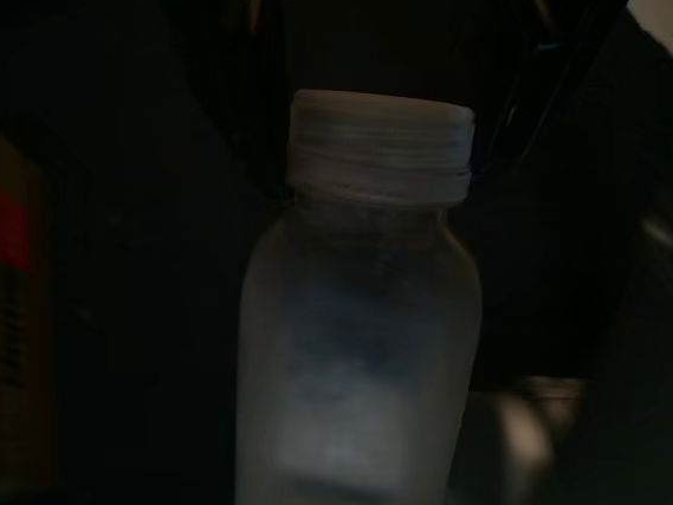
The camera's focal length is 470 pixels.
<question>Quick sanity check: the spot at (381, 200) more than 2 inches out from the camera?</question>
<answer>Yes</answer>
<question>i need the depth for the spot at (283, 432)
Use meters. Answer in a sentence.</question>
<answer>The camera is separated from the spot at (283, 432) by 0.111 meters.</answer>
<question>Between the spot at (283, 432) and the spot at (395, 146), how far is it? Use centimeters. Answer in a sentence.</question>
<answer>The 3D distance between the spot at (395, 146) and the spot at (283, 432) comes to 7.1 centimeters.</answer>
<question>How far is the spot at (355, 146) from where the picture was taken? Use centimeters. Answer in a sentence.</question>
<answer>Looking through the camera, the spot at (355, 146) is about 8.4 centimeters away.</answer>
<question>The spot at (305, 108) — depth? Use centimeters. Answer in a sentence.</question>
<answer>In camera coordinates, the spot at (305, 108) has a depth of 8.7 centimeters.</answer>
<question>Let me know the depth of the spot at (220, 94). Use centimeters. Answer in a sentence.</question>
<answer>In camera coordinates, the spot at (220, 94) has a depth of 7.2 centimeters.</answer>
